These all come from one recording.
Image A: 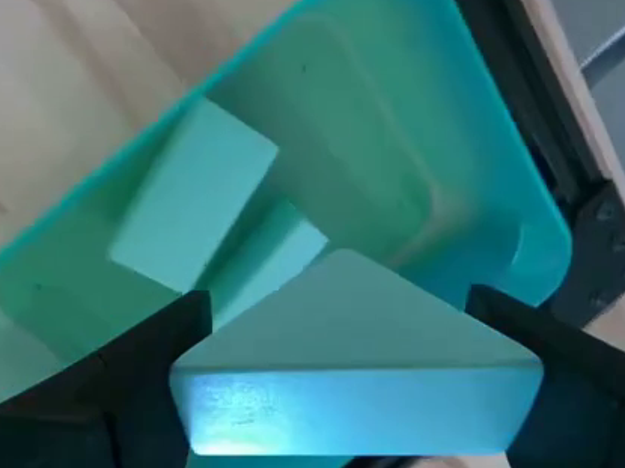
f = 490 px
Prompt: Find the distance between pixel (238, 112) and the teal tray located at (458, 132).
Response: about 3.9 inches

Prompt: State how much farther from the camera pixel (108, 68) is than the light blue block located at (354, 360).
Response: about 3.6 inches

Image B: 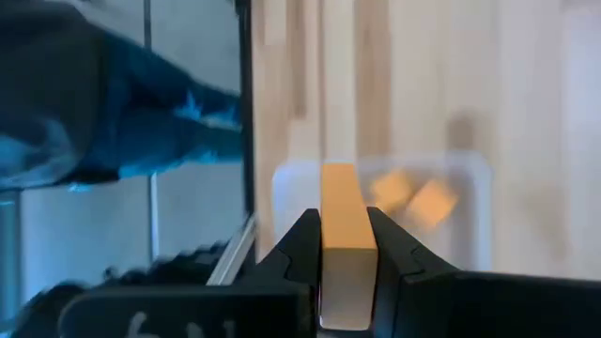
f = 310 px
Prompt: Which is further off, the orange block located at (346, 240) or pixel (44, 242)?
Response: pixel (44, 242)

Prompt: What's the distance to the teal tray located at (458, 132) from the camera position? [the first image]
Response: about 8.6 inches

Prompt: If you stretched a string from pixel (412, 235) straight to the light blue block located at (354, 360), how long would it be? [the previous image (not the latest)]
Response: about 6.3 inches

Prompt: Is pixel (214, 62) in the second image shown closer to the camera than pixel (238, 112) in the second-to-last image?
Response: nope

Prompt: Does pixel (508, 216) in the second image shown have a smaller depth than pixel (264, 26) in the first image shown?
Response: nope

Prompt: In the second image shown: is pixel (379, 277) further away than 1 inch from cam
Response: yep

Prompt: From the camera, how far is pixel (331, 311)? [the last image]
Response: about 3.3 inches

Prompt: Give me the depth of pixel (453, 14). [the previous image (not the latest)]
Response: about 7.6 inches

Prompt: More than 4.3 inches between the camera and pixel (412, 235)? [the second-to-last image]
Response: yep

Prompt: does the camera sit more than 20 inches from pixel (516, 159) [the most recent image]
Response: nope

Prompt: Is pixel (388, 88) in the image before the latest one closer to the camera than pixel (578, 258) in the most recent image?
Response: yep

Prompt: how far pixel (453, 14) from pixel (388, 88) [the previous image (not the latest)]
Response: about 1.5 inches

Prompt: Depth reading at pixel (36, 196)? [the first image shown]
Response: about 6.8 inches

